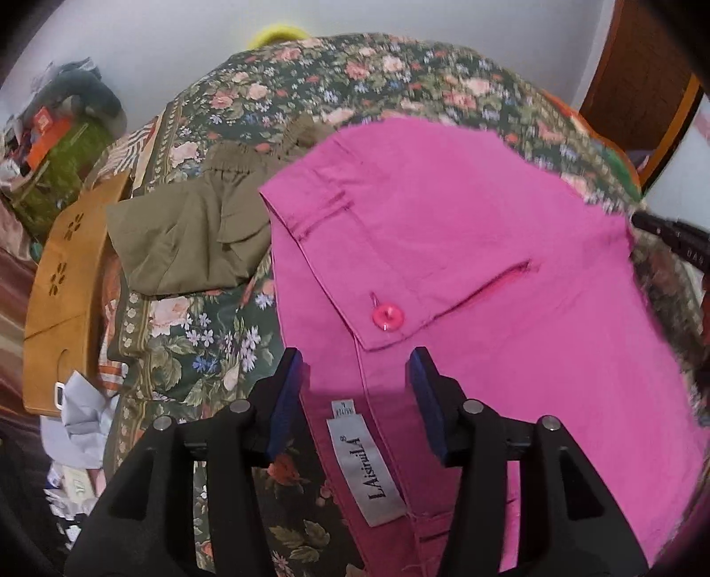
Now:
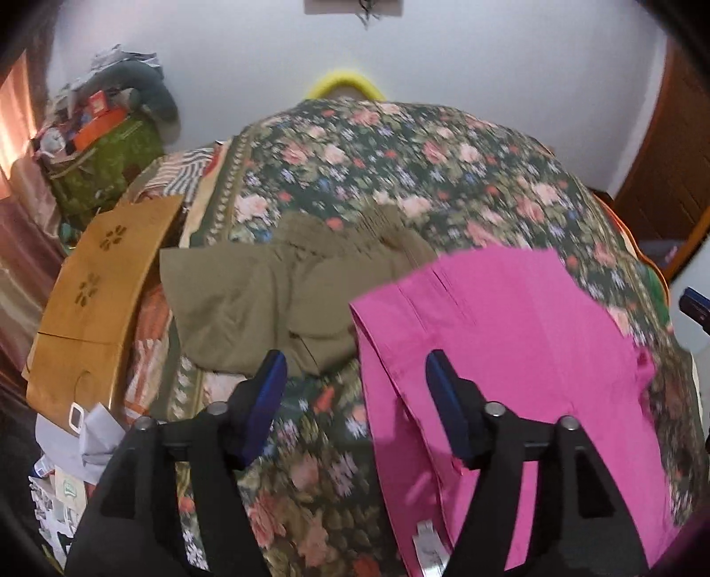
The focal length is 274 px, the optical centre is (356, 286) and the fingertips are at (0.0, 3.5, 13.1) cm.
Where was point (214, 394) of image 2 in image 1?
[157, 318]
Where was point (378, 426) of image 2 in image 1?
[283, 289]
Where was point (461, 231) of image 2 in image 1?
[373, 117]
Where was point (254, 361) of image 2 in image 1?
[189, 276]
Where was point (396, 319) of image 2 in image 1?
[299, 188]
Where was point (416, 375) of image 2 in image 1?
[318, 230]
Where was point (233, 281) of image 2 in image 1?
[168, 215]
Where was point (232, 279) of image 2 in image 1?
[167, 213]
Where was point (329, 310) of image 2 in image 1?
[252, 213]
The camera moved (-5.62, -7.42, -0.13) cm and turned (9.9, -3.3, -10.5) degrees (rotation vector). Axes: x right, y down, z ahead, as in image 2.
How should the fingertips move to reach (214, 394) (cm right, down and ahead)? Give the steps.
Same point in image 1: (157, 318)
Lens distortion: too large to triangulate
Depth ≈ 23.6 cm
Right of the camera ≈ -14.5 cm
Down from the camera ≈ 11.1 cm
Offset = (right, down, depth) - fingertips = (-14.5, 11.1, 23.6) - (0.0, 3.5, 13.1) = (-14.5, 7.6, 10.5) cm
Between the fingers? no
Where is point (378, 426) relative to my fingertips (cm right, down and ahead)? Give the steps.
Same point in image 1: (283, 289)
Lens distortion: too large to triangulate
Depth ≈ 17.6 cm
Right of the camera ≈ 1.6 cm
Down from the camera ≈ 9.9 cm
Offset = (right, down, depth) - fingertips = (1.6, 9.9, 17.6) - (0.0, 3.5, 13.1) = (1.6, 6.4, 4.5) cm
Between the fingers? no
